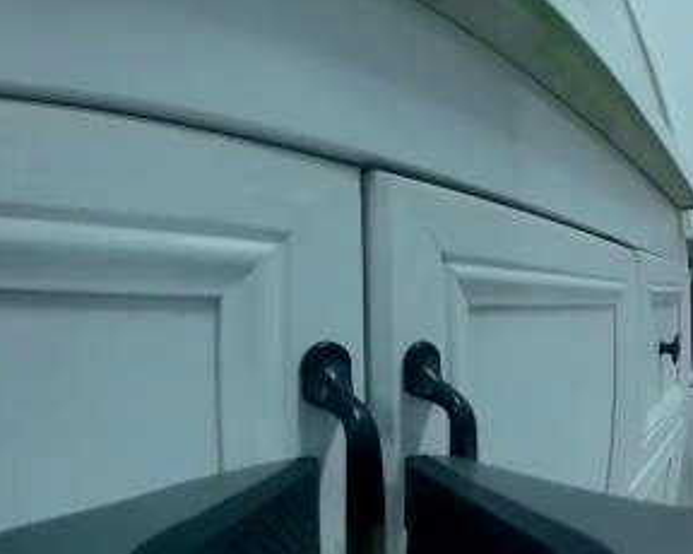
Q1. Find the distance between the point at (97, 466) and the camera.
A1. 8.4 cm

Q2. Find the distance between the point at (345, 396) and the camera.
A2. 10.7 cm

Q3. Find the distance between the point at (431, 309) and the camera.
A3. 12.8 cm

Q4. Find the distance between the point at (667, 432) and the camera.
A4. 35.4 cm

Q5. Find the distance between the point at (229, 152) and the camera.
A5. 9.6 cm

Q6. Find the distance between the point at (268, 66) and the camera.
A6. 10.1 cm

